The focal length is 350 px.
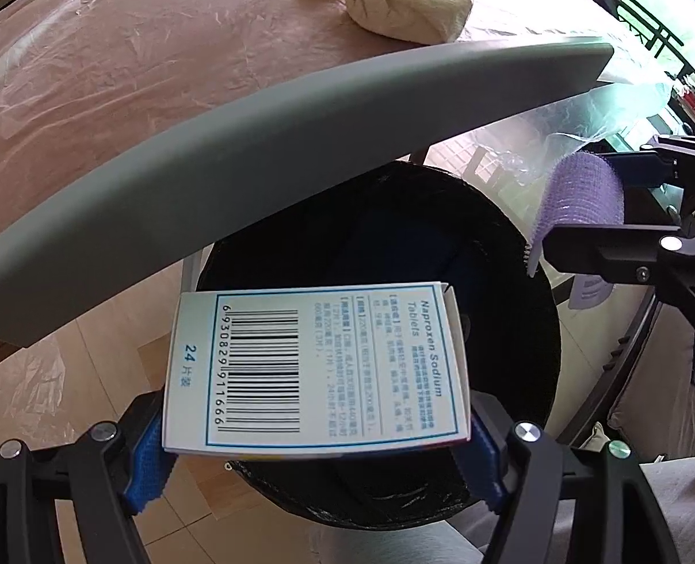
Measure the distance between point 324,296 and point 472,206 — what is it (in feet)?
0.58

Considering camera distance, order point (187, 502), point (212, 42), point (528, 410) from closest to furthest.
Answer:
point (212, 42) → point (528, 410) → point (187, 502)

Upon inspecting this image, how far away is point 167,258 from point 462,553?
1.027 ft

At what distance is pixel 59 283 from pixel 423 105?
0.355 feet

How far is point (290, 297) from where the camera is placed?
9.0cm

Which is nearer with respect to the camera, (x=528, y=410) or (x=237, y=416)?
(x=237, y=416)

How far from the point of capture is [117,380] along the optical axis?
27.77 inches

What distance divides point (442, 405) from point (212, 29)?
154mm

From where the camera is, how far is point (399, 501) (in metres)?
0.18

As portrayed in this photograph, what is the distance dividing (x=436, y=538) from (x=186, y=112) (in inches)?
13.47

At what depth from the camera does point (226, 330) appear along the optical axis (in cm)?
8.5

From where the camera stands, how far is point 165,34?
0.352 feet

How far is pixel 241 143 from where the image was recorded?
0.07 meters

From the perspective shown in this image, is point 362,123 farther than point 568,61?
No

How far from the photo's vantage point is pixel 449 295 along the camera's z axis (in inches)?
3.69

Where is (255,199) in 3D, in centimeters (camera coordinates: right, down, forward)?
(-2.4, -2.1, 8.7)

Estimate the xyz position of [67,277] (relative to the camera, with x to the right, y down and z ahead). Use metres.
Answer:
(-0.068, -0.001, 0.067)

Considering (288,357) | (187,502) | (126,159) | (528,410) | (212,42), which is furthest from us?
(187,502)

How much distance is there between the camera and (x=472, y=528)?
11.71 inches

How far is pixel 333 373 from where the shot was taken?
0.265 ft

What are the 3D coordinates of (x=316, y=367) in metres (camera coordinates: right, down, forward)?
(-0.007, 0.020, 0.081)

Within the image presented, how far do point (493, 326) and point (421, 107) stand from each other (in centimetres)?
21.2
